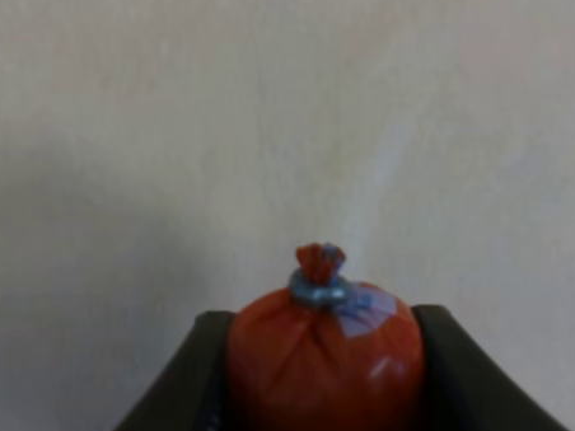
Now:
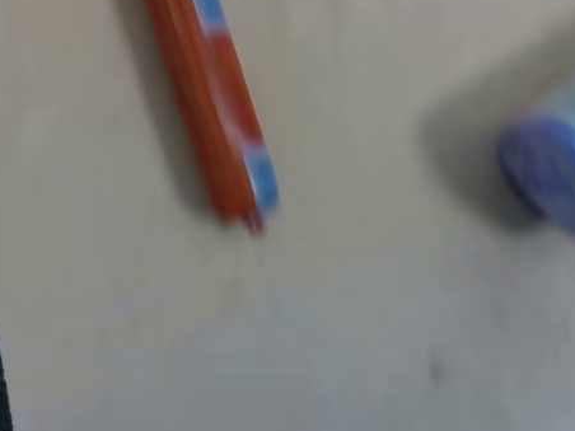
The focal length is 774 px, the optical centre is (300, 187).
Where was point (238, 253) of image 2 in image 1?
out of view
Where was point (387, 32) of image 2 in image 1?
out of view
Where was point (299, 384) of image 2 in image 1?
out of view
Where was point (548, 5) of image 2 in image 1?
out of view
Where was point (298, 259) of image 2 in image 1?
out of view
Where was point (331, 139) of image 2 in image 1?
out of view
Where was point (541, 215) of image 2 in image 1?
out of view
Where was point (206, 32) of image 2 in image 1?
out of view
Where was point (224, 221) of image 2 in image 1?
out of view
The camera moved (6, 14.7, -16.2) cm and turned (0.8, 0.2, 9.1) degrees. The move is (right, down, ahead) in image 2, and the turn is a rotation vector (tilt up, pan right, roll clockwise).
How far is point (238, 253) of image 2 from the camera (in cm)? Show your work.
Match in image 1: out of view, so can't triangulate
Depth ≈ 31.8 cm
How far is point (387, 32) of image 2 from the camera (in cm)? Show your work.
Match in image 1: out of view, so can't triangulate
Depth ≈ 34.1 cm
